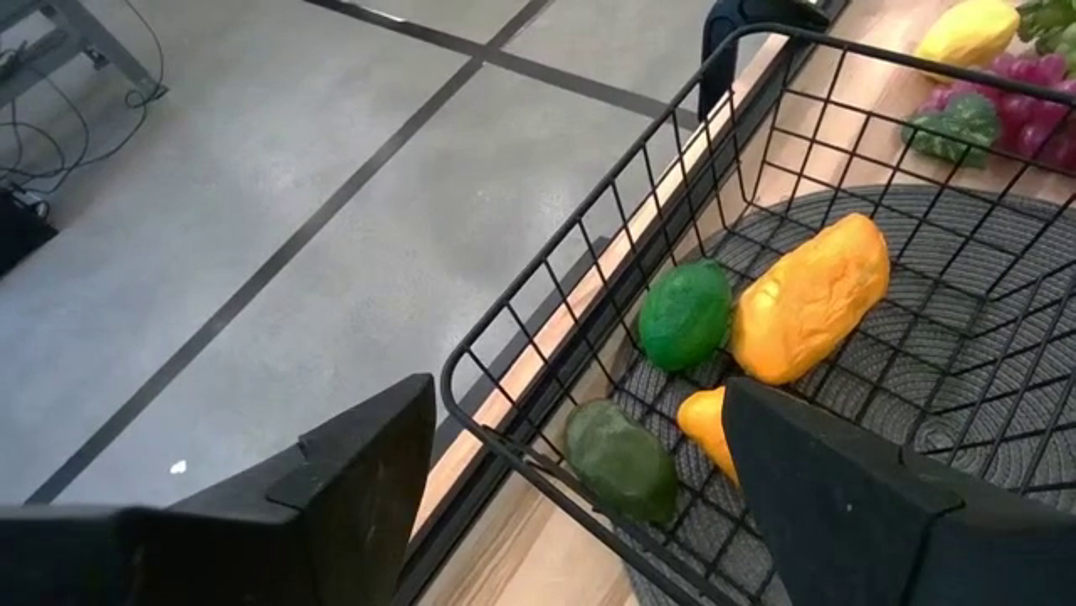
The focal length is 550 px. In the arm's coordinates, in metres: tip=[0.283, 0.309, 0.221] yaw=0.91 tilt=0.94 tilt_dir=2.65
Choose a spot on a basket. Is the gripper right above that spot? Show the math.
Basket: pixel (947, 376)
Going straight down, the gripper lands at: (650, 542)
Error right in the picture ≈ 0.176 m
Error up in the picture ≈ 0.091 m
Picture right, in the arm's axes = (cos(yaw), sin(yaw)) = (cos(0.91), sin(0.91)) = (0.614, 0.790)
Picture up, in the arm's axes = (-sin(yaw), cos(yaw)) = (-0.790, 0.614)
Move = error right × picture right + error up × picture up = 0.176 × (0.614, 0.790) + 0.091 × (-0.790, 0.614) = (0.036, 0.195) m
New position = tip + move = (0.283, 0.309) + (0.036, 0.195) = (0.319, 0.504) m
Distance to move = √(0.036² + 0.195²) = 0.198 m
Lined up (within 0.02 m)? 0.198 ≥ 0.02, so no
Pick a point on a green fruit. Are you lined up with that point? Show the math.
Green fruit: pixel (690, 300)
Going straight down, the gripper lands at: (650, 542)
Error right in the picture ≈ 0.036 m
Error up in the picture ≈ 0.131 m
Picture right, in the arm's axes = (cos(yaw), sin(yaw)) = (cos(0.91), sin(0.91)) = (0.614, 0.790)
Picture up, in the arm's axes = (-sin(yaw), cos(yaw)) = (-0.790, 0.614)
Move = error right × picture right + error up × picture up = 0.036 × (0.614, 0.790) + 0.131 × (-0.790, 0.614) = (-0.081, 0.109) m
New position = tip + move = (0.283, 0.309) + (-0.081, 0.109) = (0.202, 0.418) m
Distance to move = √((-0.081)² + 0.109²) = 0.136 m
Lined up (within 0.02 m)? 0.136 ≥ 0.02, so no
